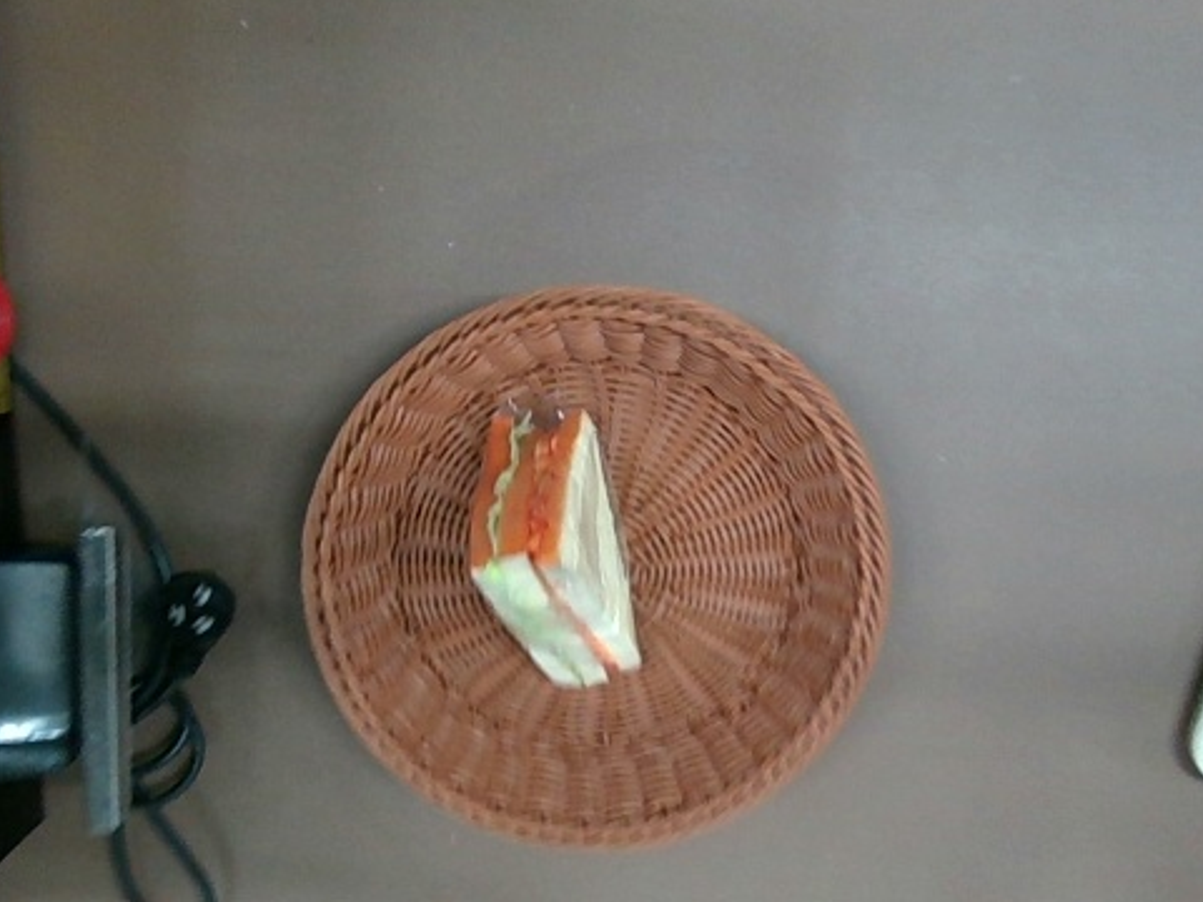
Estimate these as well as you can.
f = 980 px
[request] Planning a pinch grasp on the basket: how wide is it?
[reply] 29.3 centimetres
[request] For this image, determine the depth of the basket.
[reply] 54.8 centimetres
